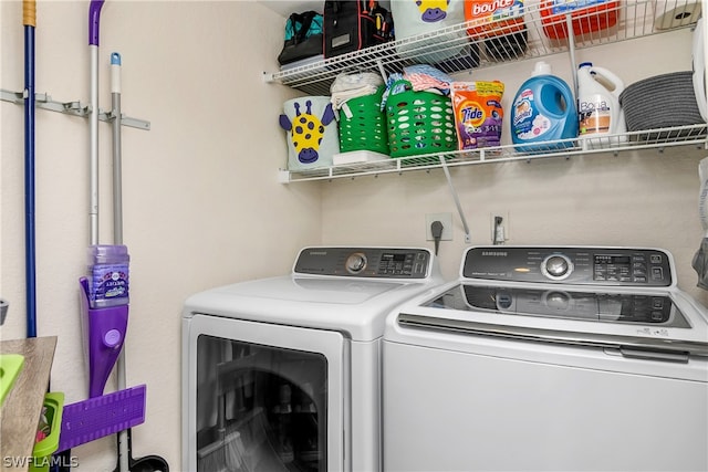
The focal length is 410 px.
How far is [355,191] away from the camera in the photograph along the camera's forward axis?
7.16 ft

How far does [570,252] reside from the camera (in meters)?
1.50

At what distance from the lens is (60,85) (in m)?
1.24

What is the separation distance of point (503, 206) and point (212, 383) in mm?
1371

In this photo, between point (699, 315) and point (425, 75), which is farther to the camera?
point (425, 75)

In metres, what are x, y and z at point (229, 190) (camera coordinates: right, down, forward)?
(-0.53, -0.19, 1.76)

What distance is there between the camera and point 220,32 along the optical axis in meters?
1.73

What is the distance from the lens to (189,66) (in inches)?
63.2

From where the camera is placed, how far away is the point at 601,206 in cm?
162

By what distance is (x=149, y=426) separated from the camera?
57.2 inches

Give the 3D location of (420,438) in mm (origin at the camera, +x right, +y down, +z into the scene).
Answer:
(173, 524, 1071)

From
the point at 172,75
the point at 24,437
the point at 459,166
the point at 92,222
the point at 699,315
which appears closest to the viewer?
the point at 24,437

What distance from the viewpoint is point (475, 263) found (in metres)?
1.68

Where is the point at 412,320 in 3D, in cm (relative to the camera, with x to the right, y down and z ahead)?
(15, 22, 110)

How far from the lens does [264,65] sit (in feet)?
6.38

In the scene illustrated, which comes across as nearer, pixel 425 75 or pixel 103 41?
pixel 103 41

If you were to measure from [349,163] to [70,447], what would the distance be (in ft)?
4.40

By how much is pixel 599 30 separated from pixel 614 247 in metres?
0.79

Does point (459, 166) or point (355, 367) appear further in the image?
point (459, 166)

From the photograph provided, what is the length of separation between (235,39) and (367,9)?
0.59 m

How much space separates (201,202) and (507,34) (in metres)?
1.33

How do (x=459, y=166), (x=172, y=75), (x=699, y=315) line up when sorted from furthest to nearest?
(x=459, y=166) → (x=172, y=75) → (x=699, y=315)

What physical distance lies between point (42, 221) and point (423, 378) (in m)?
1.15
